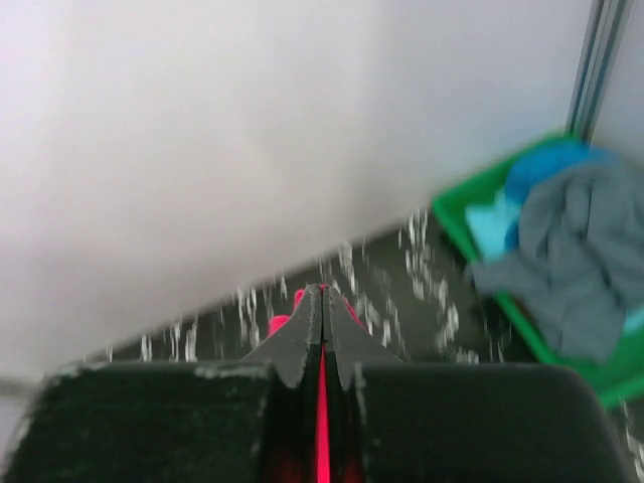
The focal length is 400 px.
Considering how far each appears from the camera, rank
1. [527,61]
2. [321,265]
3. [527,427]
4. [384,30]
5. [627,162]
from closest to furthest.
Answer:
[527,427] → [384,30] → [527,61] → [627,162] → [321,265]

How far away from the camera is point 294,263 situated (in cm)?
75.8

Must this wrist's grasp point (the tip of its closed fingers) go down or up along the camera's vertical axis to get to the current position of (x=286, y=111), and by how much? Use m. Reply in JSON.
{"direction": "up", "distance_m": 0.185}

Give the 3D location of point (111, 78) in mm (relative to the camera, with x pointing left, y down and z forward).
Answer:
(219, -170, 397)

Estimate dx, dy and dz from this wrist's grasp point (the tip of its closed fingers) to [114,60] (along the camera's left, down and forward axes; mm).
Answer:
(207, -202, 235)

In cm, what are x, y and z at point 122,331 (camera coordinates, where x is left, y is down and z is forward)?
(41.4, 17.4, 79.5)

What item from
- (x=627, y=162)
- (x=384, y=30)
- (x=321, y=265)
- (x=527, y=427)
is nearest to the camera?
(x=527, y=427)

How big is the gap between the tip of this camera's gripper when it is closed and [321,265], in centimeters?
60.4

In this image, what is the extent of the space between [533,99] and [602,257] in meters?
0.25

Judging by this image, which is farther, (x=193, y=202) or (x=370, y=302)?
(x=370, y=302)

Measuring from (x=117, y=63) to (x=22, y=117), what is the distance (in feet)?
0.39

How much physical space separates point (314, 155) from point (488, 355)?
1.265ft

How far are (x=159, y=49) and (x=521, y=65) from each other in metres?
0.45

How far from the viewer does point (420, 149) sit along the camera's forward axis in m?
0.60

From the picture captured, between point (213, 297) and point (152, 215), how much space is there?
26.4 cm

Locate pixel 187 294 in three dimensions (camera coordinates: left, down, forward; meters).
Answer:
(0.263, 0.092, 0.748)

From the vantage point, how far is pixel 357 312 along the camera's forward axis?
26.82 inches

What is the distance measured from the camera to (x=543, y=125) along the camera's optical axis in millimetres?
624

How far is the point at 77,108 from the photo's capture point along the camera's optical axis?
1.348 ft

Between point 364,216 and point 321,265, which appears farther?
point 321,265

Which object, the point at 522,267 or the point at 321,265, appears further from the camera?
the point at 321,265

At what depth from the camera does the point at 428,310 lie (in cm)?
64.1

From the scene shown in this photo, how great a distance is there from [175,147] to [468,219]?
1.505 ft

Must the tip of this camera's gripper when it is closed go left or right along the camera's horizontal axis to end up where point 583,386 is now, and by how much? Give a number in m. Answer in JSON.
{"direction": "right", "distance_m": 0.024}

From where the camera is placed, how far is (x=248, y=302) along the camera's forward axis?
770 millimetres

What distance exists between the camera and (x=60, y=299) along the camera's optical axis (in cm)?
65.6

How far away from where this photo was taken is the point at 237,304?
777mm
